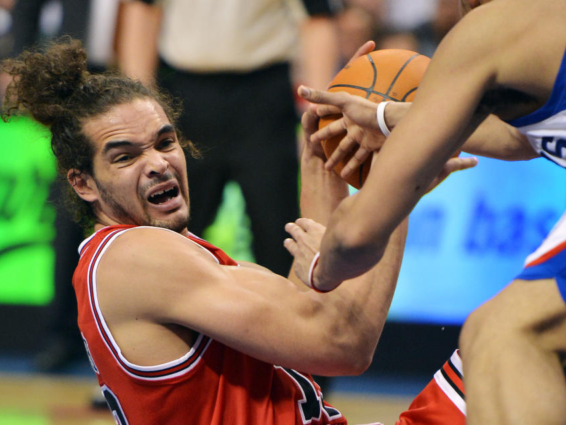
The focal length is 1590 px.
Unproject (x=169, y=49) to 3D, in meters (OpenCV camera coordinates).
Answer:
(-0.52, -0.75, 7.32)

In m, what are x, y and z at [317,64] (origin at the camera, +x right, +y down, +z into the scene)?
(0.16, -0.67, 7.19)

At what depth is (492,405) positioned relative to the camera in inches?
117

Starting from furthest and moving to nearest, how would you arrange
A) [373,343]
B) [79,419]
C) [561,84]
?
1. [79,419]
2. [373,343]
3. [561,84]

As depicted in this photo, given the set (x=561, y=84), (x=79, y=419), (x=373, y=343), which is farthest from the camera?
(x=79, y=419)

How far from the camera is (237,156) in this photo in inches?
280

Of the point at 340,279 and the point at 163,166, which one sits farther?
the point at 163,166

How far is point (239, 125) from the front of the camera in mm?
7108

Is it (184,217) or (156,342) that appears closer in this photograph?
(156,342)

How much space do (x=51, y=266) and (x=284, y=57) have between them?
364 cm

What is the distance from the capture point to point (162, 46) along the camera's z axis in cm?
740

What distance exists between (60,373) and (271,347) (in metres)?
5.87

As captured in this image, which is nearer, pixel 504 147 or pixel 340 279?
pixel 340 279

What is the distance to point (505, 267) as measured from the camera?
943cm

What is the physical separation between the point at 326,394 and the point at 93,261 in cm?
355

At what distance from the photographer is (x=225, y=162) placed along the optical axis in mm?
7142

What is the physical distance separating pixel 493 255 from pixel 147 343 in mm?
5631

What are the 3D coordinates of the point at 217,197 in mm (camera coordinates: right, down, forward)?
(-300, -67, 7212)

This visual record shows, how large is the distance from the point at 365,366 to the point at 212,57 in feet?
10.0

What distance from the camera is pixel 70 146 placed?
16.0 feet

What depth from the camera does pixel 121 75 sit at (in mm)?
5359

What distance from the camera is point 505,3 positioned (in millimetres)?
2941

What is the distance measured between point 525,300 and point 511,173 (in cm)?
648
